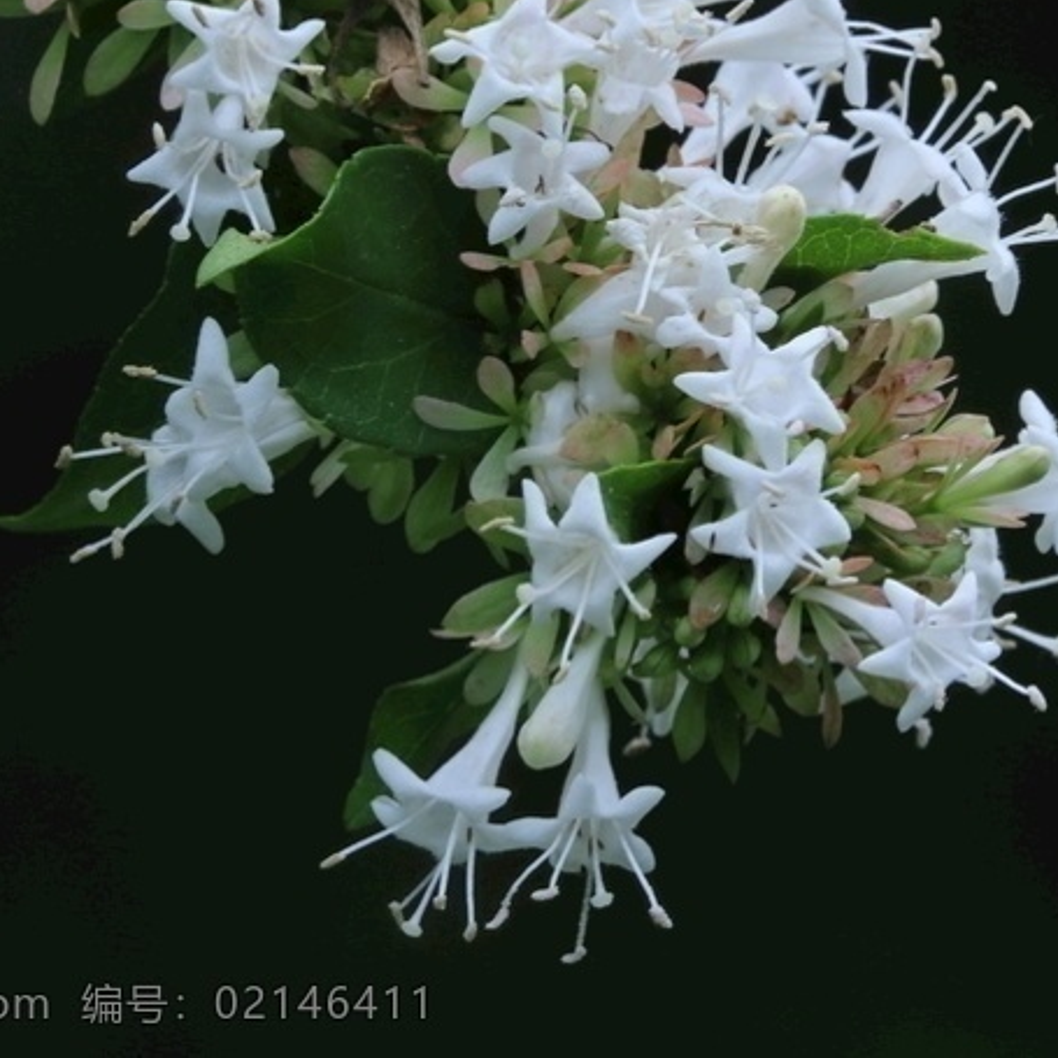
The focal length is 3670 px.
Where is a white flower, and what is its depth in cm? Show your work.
Position in the image: (587, 819)
Endpoints: (573, 963), (601, 640)
Apparent span = √((601 - 573)² + (963 - 640)²) = 324 px
Real span ≈ 2.1 cm
Distance from the camera = focal length × real span / apparent span = 3670 × 2.1 / 324 = 23.8 cm
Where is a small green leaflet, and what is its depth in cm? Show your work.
Position in the image: (122, 405)
Endpoints: (59, 531), (201, 254)
Apparent span = √((201 - 59)² + (531 - 254)²) = 311 px
Real span ≈ 2.1 cm
Distance from the camera = focal length × real span / apparent span = 3670 × 2.1 / 311 = 24.8 cm
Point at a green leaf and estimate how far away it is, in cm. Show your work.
Position in the image: (375, 303)
Endpoints: (375, 149), (375, 445)
Apparent span = 445 - 149 = 296 px
Real span ≈ 1.8 cm
Distance from the camera = focal length × real span / apparent span = 3670 × 1.8 / 296 = 22.3 cm
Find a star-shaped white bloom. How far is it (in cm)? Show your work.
Position in the image: (203, 445)
Endpoints: (87, 556), (277, 368)
Apparent span = √((277 - 87)² + (556 - 368)²) = 267 px
Real span ≈ 1.7 cm
Distance from the camera = focal length × real span / apparent span = 3670 × 1.7 / 267 = 23.4 cm
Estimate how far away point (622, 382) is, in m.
0.23
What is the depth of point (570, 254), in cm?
23.0
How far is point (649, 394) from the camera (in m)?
0.23
